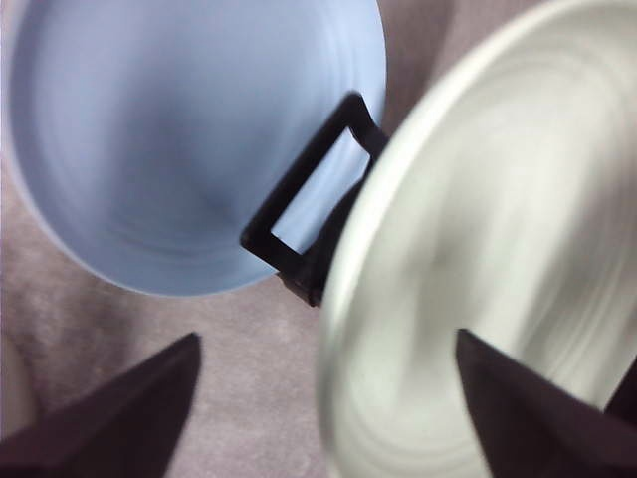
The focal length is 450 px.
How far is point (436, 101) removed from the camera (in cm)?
10.1

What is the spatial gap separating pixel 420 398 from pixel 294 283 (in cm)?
13.1

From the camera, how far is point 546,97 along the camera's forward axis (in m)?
0.146

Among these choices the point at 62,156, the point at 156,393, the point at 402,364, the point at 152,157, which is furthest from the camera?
the point at 152,157

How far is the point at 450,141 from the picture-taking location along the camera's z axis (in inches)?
4.97

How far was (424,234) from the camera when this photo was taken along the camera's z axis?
0.137 meters

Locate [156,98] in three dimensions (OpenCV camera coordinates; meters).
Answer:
(-0.081, -0.066, 0.214)

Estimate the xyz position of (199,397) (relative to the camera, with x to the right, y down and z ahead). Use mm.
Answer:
(-84, 105, 297)

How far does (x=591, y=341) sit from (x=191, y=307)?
246 millimetres

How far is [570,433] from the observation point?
0.076 meters

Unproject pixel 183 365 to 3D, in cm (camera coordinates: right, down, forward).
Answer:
(-3.5, 3.1, 11.0)

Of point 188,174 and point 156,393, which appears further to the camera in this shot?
point 188,174

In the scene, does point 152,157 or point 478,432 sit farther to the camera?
point 152,157

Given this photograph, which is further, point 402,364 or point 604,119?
point 604,119

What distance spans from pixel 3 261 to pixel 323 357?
0.396m

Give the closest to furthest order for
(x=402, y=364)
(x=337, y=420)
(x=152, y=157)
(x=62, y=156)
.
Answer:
(x=337, y=420)
(x=402, y=364)
(x=62, y=156)
(x=152, y=157)

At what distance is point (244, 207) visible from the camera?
0.884ft

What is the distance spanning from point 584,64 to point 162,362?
0.500ft

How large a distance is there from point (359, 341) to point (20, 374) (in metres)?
0.298

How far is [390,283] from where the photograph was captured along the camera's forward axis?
13.1 centimetres

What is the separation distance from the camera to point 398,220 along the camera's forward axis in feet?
0.404

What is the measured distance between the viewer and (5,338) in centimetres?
33.2

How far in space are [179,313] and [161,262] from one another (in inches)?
3.84
